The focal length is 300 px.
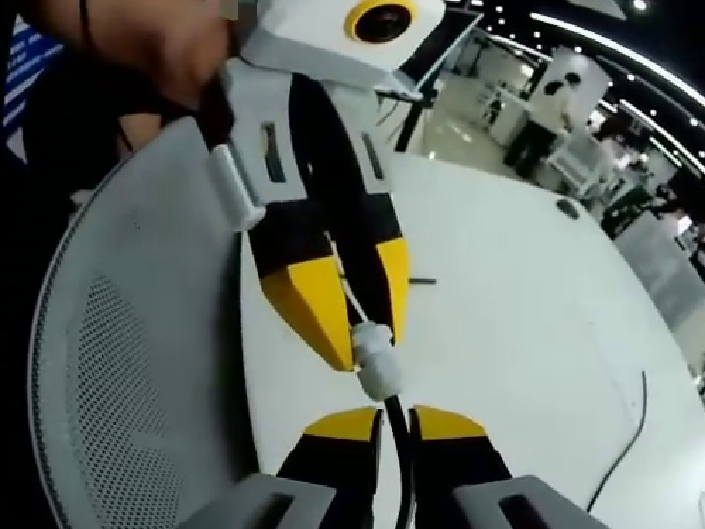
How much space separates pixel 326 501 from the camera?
47 millimetres

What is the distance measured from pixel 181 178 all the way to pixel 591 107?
6162mm

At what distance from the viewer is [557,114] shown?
230.2 centimetres

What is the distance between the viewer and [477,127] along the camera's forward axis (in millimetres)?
3849

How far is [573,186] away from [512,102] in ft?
5.839

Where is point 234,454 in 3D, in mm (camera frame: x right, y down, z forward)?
(-110, 169, 213)

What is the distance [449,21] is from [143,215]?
69.1cm

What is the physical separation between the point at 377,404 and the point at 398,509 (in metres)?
0.113

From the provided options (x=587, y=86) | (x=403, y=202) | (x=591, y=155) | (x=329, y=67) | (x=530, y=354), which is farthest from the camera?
(x=587, y=86)

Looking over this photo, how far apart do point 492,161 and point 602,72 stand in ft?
11.671

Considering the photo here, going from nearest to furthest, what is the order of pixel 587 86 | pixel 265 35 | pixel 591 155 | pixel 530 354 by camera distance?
1. pixel 265 35
2. pixel 530 354
3. pixel 591 155
4. pixel 587 86

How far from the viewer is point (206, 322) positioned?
0.277 meters

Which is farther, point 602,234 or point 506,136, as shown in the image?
point 506,136

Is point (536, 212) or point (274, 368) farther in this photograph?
point (536, 212)

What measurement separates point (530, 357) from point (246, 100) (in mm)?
442

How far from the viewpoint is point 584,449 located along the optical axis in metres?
0.263

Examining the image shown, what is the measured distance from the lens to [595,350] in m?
0.403

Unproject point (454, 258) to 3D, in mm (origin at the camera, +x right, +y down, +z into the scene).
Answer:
(164, -9, 460)

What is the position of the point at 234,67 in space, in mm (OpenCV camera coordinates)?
(-49, -78, 93)

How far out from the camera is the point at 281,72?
107 mm

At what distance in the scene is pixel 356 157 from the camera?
5.20 inches

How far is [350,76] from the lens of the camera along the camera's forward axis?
0.123 meters

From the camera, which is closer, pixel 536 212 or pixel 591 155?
pixel 536 212
